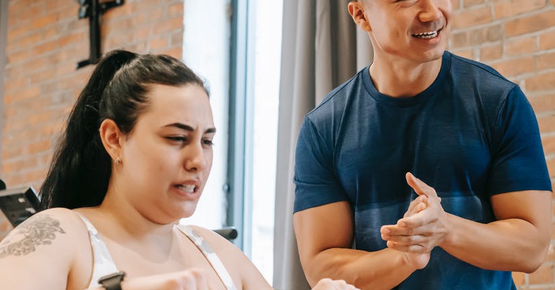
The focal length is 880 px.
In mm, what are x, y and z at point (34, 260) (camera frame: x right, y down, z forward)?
(-373, 178, 1368)

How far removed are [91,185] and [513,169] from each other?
800 mm

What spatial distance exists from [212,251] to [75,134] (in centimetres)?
35

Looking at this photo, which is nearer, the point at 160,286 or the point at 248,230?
the point at 160,286

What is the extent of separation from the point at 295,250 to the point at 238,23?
1266 millimetres

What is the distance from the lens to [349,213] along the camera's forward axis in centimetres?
178

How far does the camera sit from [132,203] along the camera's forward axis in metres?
1.61

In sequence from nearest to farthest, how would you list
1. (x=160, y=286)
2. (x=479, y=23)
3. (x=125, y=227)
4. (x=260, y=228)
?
(x=160, y=286)
(x=125, y=227)
(x=479, y=23)
(x=260, y=228)

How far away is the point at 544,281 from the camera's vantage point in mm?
2735

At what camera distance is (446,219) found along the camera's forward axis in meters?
1.50

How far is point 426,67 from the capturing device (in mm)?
1724

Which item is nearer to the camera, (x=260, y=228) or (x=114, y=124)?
(x=114, y=124)

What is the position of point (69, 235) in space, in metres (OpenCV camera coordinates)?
(-0.35, 0.15, 1.48)

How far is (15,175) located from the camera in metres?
4.65

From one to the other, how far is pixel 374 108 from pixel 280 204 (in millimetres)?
1760

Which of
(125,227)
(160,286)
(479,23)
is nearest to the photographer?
(160,286)

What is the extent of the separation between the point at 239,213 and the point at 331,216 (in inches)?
89.1

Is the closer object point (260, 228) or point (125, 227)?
point (125, 227)

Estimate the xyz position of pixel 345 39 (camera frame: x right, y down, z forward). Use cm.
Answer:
(27, -41, 346)

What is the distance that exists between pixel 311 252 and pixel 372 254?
0.17m

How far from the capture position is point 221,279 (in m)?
1.69

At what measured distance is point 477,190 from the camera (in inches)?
65.9

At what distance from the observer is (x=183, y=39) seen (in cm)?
395
